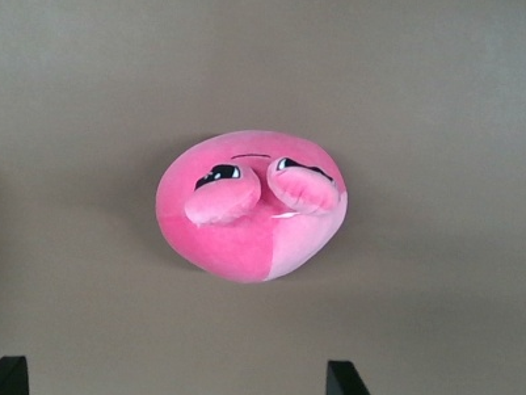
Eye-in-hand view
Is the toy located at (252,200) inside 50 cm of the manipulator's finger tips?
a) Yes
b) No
a
